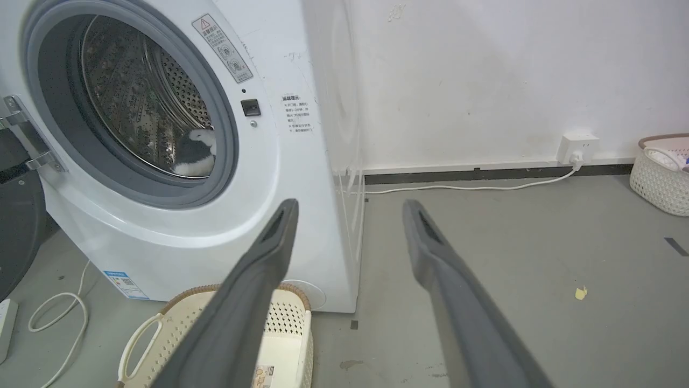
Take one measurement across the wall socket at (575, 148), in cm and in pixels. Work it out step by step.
Actual size ≈ 11.2 cm
Endpoints: (559, 148), (597, 148)
Apparent size = 597 - 559 = 38 px
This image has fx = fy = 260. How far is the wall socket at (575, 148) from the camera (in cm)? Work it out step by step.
Depth = focal length × actual size / apparent size = 260 × 11.2 / 38 = 76.6 cm
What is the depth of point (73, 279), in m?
0.794
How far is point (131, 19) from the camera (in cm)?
30.2
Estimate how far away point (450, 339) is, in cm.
6.7
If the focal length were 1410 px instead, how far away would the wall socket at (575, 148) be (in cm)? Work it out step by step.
Depth = focal length × actual size / apparent size = 1410 × 11.2 / 38 = 415.6 cm
